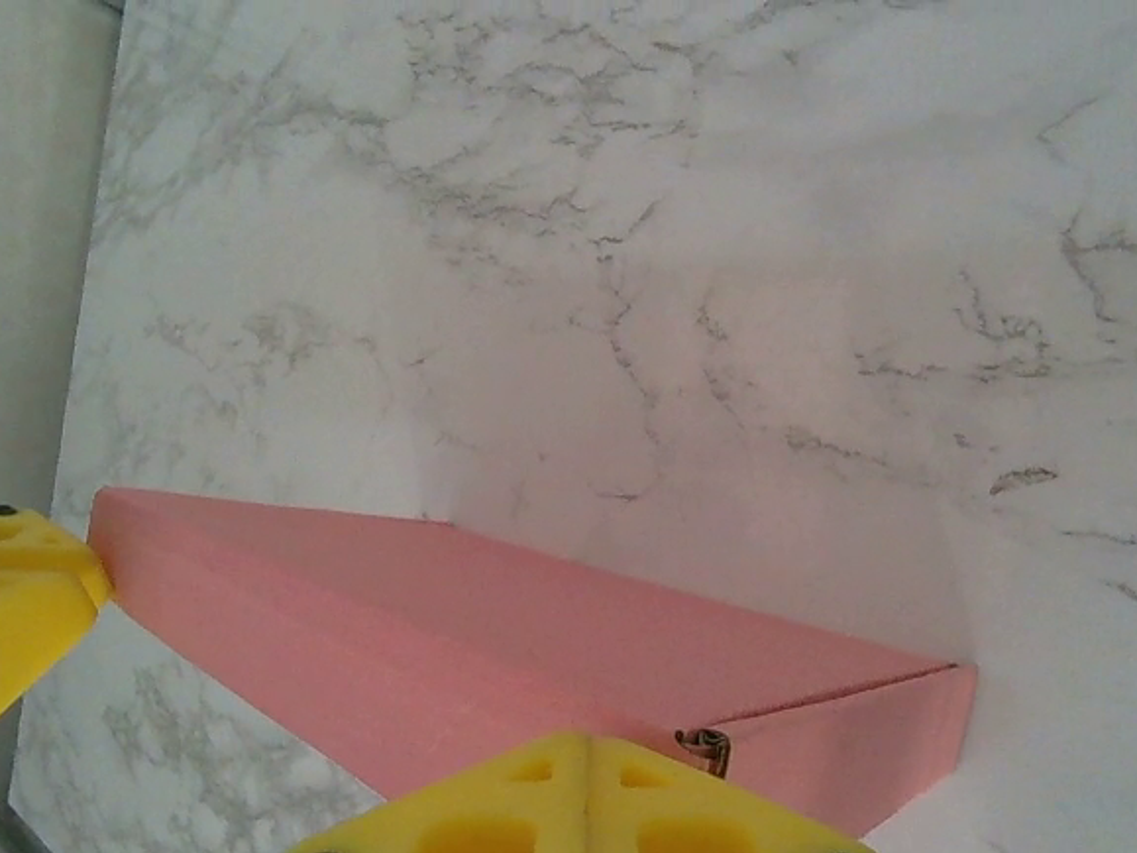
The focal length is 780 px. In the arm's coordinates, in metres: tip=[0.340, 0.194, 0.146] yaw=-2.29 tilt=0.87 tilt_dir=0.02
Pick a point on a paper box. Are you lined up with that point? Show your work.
Paper box: pixel (466, 639)
Going straight down, the gripper lands at: (917, 691)
Offset right in the image ≈ -0.032 m
Offset up in the image ≈ 0.015 m
Image right, in the arm's axes = (cos(yaw), sin(yaw)) = (cos(-2.29), sin(-2.29)) = (-0.659, -0.752)
Image up, in the arm's axes = (-sin(yaw), cos(yaw)) = (0.752, -0.659)
Move = offset right × image right + offset up × image up = -0.032 × (-0.659, -0.752) + 0.015 × (0.752, -0.659) = (0.032, 0.014) m
Target = tip + move = (0.340, 0.194) + (0.032, 0.014) = (0.372, 0.208) m
Distance to move = √(0.032² + 0.014²) = 0.035 m
Lined up (within 0.02 m)? 0.035 ≥ 0.02, so no
